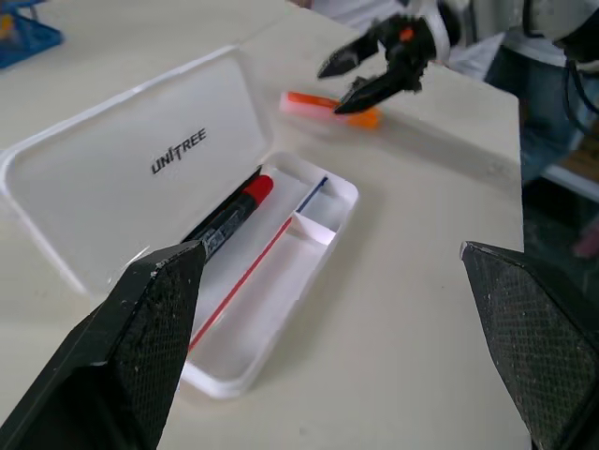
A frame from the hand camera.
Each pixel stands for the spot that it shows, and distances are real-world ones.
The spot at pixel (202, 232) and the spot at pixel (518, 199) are 34.2 centimetres apart.
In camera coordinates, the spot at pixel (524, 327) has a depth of 7.4 centimetres.
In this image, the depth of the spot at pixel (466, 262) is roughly 10.0 centimetres.
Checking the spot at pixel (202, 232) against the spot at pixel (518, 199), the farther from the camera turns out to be the spot at pixel (518, 199).
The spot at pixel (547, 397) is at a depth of 6.7 centimetres.
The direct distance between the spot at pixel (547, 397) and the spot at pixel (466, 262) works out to 4.0 centimetres.
